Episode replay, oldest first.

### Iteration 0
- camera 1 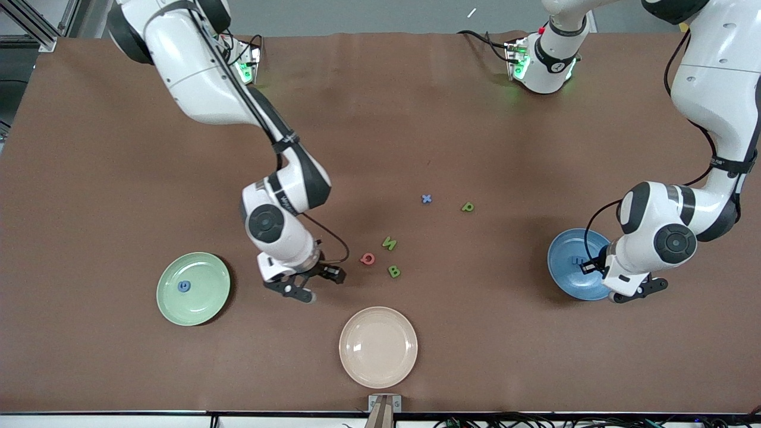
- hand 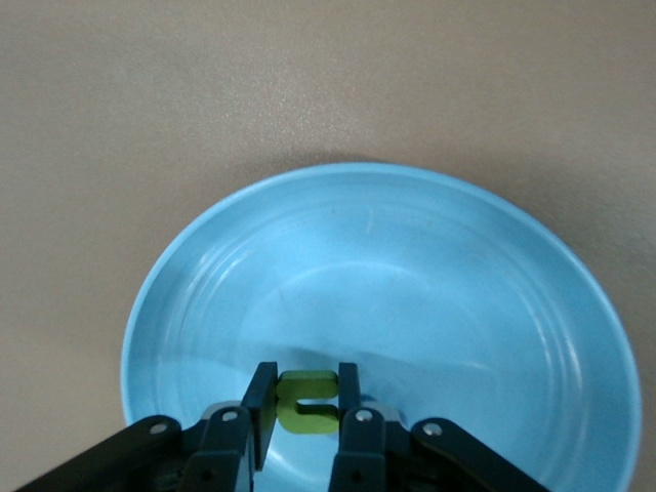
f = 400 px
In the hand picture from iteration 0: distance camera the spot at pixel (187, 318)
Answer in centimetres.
Relative to the camera, the spot at pixel (187, 318) sits at a depth of 17.0 cm.

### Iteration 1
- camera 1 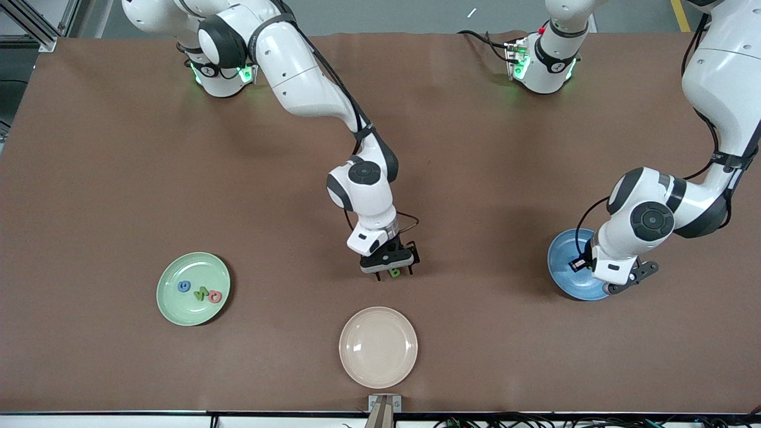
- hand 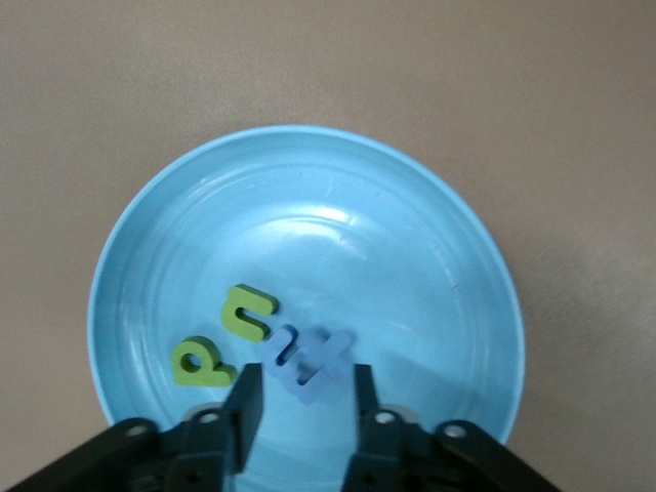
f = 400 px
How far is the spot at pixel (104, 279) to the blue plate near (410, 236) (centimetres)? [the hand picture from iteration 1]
The 3D distance between the spot at pixel (104, 279) and the blue plate near (410, 236) comes to 14.4 cm.
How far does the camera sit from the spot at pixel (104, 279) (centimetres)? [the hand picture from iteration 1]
The spot at pixel (104, 279) is at a depth of 18.6 cm.
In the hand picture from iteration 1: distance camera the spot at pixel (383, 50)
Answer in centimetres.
The range from the camera to the spot at pixel (383, 50) is 18.2 cm.
